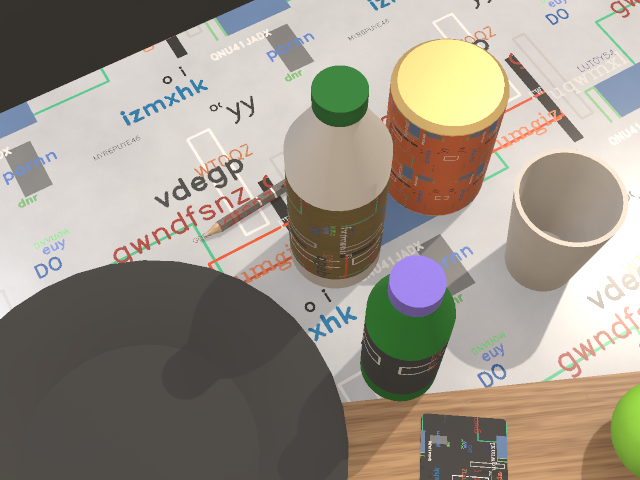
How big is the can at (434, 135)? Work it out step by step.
Actual size ≈ 12.4 cm
Opposite edges: (412, 210), (464, 41)
Apparent size = √((464 − 412)² + (210 − 41)²) = 177 px
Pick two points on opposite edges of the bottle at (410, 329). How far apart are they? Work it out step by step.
Actual size ≈ 4.8 cm
Opposite edges: (365, 314), (447, 341)
Apparent size = √((447 − 365)² + (341 − 314)²) = 86 px
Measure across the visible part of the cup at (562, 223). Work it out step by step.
Actual size ≈ 6.5 cm
Opposite edges: (517, 178), (593, 254)
Apparent size = √((593 − 517)² + (254 − 178)²) = 107 px
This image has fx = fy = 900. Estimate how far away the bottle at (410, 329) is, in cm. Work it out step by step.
Distance from the camera = focal length × actual size ÷ apparent size = 900 × 4.8 ÷ 86 = 50.2 cm
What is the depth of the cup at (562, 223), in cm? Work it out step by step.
Distance from the camera = focal length × actual size ÷ apparent size = 900 × 6.5 ÷ 107 = 54.7 cm
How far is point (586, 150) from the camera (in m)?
0.662
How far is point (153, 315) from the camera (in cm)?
59.3
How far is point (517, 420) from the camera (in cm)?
57.0
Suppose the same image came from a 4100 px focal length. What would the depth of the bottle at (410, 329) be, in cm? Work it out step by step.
Distance from the camera = focal length × actual size ÷ apparent size = 4100 × 4.8 ÷ 86 = 228.8 cm
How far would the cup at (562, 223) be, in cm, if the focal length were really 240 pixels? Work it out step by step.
Distance from the camera = focal length × actual size ÷ apparent size = 240 × 6.5 ÷ 107 = 14.6 cm
